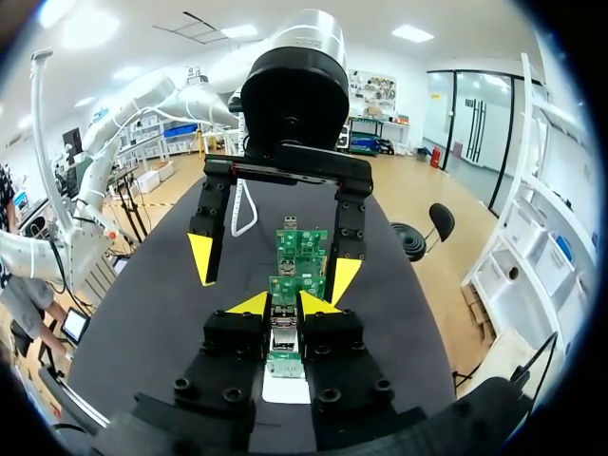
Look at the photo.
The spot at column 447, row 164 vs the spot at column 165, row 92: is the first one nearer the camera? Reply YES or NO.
NO

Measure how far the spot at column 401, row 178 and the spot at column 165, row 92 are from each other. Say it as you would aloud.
three hundred fifteen centimetres

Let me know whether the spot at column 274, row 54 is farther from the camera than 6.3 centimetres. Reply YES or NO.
YES

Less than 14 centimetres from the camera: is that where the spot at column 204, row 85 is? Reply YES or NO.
NO

